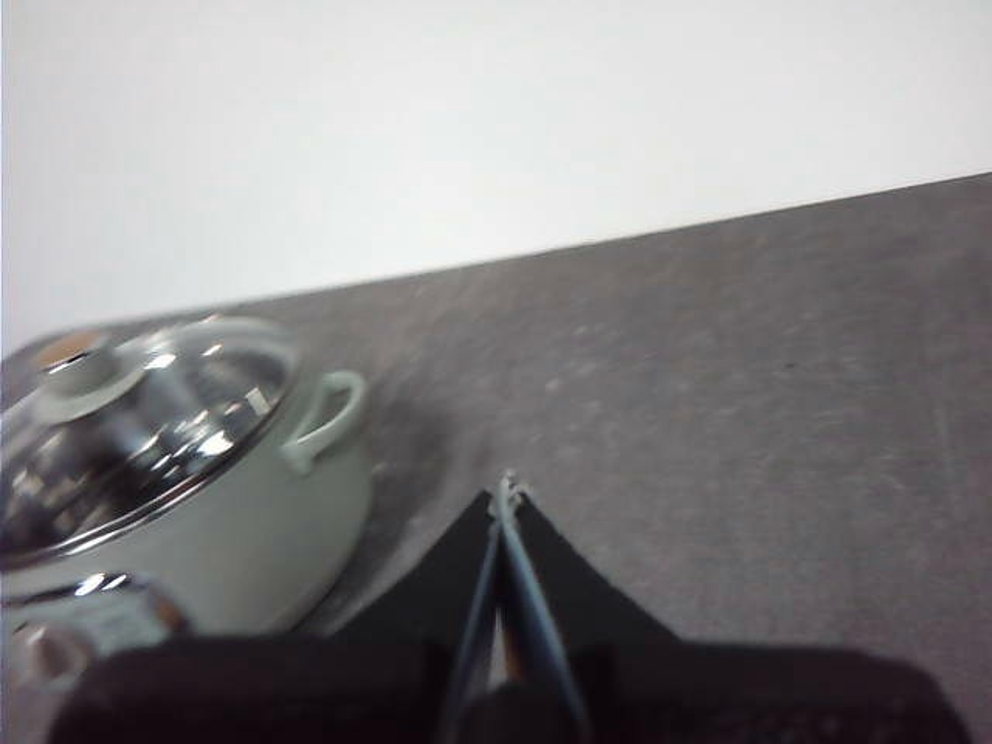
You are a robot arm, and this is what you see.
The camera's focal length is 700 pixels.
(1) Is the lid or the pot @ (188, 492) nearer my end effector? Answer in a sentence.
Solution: The fingertips lie closer to one of the lid and the pot: the pot.
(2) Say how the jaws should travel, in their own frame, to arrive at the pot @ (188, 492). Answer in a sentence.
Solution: In the end effector's own frame, reaching the pot @ (188, 492) takes a move of 16.4 cm to the left, 11.7 cm down and 19.9 cm forward.
